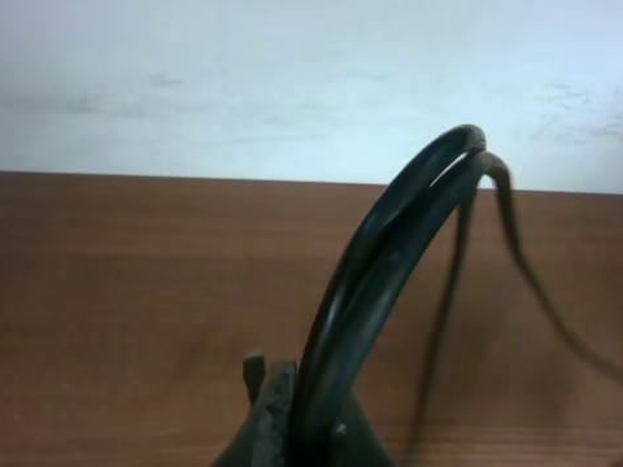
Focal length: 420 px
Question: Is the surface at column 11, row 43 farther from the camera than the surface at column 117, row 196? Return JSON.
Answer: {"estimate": false}

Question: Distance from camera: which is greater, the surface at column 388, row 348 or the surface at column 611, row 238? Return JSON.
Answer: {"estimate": "surface at column 611, row 238"}

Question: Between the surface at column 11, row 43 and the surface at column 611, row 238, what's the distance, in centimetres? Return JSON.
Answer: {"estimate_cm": 90.2}

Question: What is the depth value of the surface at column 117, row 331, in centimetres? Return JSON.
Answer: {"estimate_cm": 50.8}

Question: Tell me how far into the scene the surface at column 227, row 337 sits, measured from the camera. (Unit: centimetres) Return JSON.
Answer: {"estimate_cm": 51.7}

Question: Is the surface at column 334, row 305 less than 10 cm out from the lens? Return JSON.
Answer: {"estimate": true}

